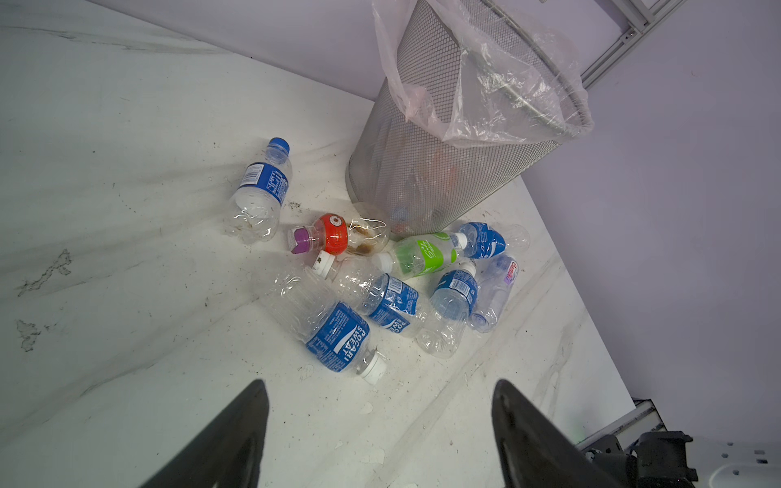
1. Work out how much the end effector should move sideways and vertically to point at the bin located at [443, 169]. Report lengths in inches. Round it.
right 3 and up 0
2. Where along the depth axis is the bin located at [443, 169], counting from the camera? Report lengths in inches. Round it. Number only.
13
